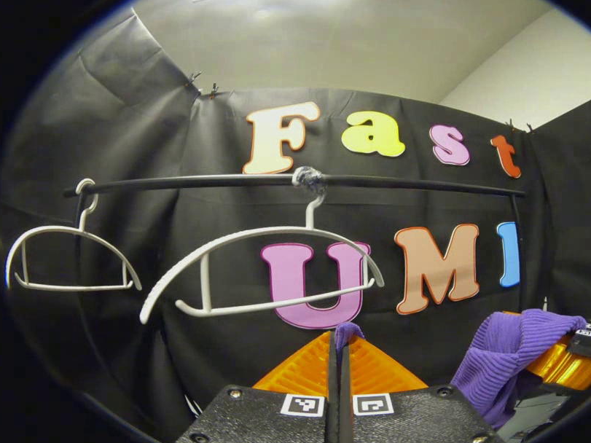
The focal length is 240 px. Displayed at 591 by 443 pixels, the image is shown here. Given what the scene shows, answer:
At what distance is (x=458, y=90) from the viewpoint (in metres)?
1.266

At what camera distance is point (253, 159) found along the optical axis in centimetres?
70.7

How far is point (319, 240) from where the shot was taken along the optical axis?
62.4 cm

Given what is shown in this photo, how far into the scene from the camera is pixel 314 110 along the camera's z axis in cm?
71.7

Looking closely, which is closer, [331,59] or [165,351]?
[165,351]

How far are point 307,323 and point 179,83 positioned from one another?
100.4cm

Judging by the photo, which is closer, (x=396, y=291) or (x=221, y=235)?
(x=396, y=291)

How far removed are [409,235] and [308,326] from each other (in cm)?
39.4

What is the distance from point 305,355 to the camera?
10.4 cm

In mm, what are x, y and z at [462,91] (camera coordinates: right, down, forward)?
(1257, -1220, 1221)

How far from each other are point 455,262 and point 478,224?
0.176m

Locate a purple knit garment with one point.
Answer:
[504, 366]

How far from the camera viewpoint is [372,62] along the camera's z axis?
1282mm

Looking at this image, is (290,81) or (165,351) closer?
(165,351)

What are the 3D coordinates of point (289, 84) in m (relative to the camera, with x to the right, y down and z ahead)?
(-0.108, -1.269, 1.607)

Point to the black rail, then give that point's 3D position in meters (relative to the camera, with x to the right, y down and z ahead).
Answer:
[282,181], at (-0.017, -0.055, 0.280)

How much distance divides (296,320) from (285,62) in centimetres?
180.6

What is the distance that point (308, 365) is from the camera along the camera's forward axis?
0.094 metres

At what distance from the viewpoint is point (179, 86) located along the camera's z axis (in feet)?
2.120

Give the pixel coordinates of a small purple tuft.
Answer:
(347, 331)
